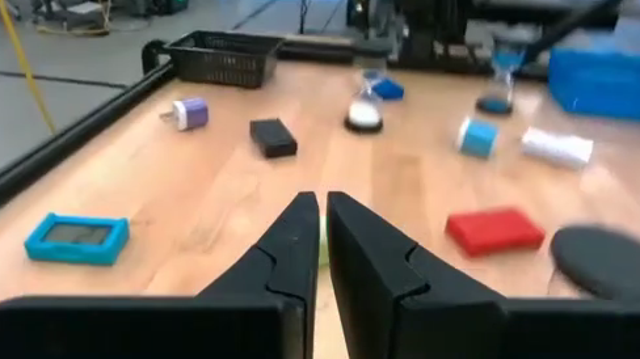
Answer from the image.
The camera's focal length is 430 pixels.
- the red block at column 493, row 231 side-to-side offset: 14.8 centimeters right
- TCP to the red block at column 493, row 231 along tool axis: 17.4 centimeters
